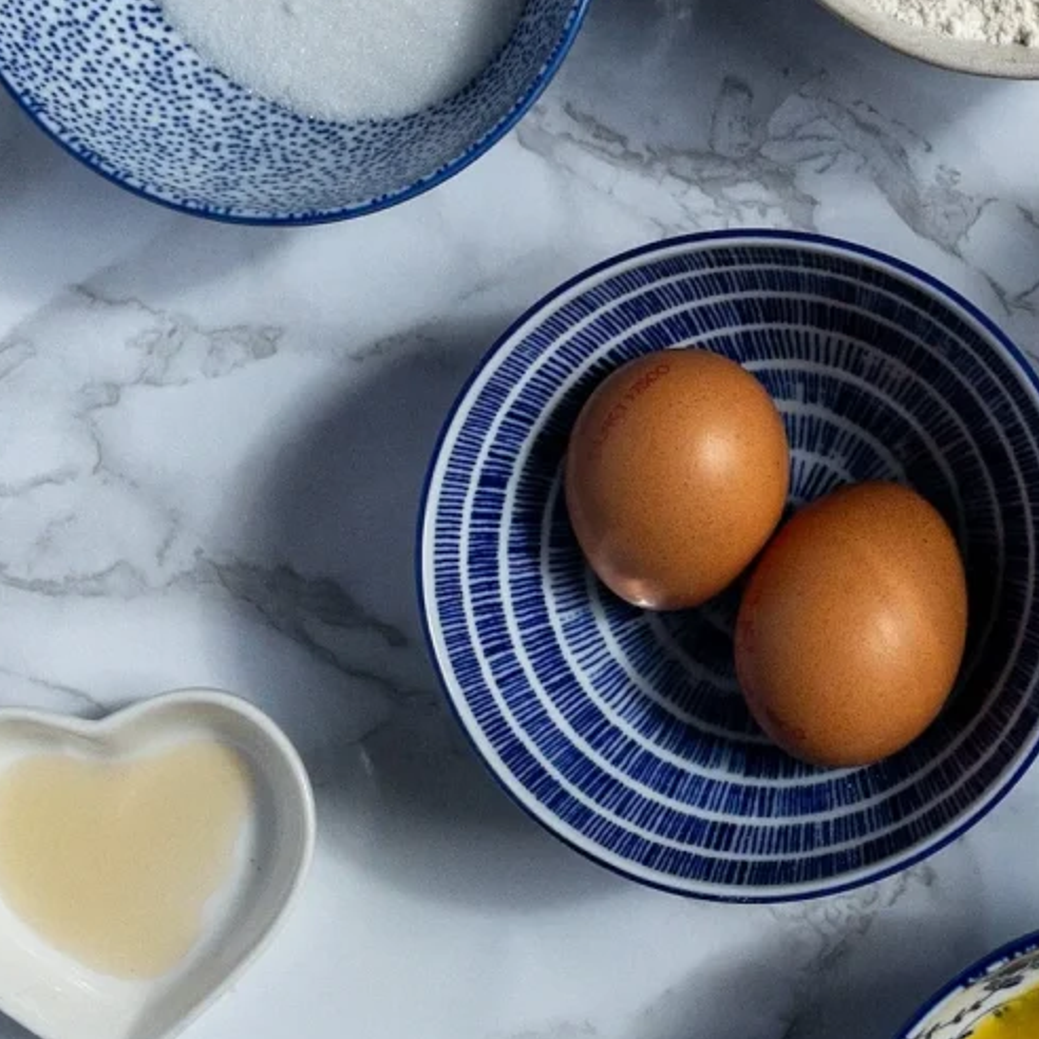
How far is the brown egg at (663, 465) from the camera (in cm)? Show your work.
Opposite edges: (672, 349), (672, 611)
Actual size ≈ 5.0 cm
Size in pixels = 611 - 349 = 262 px
Focal length ≈ 2430 px
Depth = focal length * actual size / size in pixels = 2430 * 5.0 / 262 = 46.4 cm
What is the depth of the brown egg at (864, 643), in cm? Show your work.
Opposite edges: (857, 484), (857, 768)
Actual size ≈ 5.4 cm
Size in pixels = 768 - 484 = 284 px
Depth = focal length * actual size / size in pixels = 2430 * 5.4 / 284 = 46.2 cm
